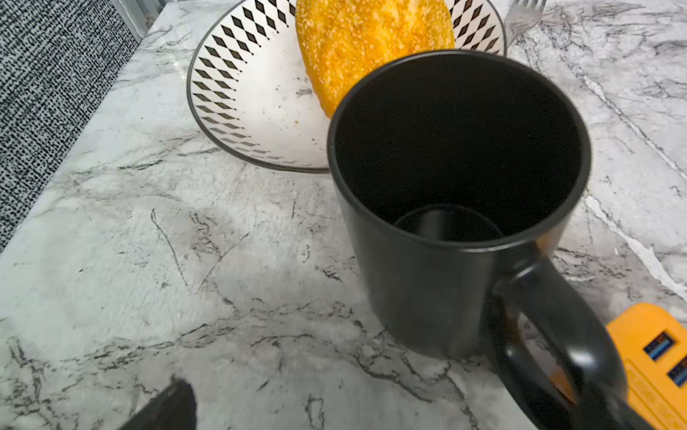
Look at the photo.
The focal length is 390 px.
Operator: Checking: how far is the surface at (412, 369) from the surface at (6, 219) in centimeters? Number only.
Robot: 31.0
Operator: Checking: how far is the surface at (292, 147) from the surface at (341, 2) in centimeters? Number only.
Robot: 8.1
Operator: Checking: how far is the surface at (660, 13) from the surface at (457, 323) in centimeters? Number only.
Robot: 29.2
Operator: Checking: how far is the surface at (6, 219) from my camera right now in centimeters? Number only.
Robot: 30.5
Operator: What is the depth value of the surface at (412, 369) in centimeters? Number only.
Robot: 16.5
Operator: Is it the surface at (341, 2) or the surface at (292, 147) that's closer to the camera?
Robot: surface at (341, 2)
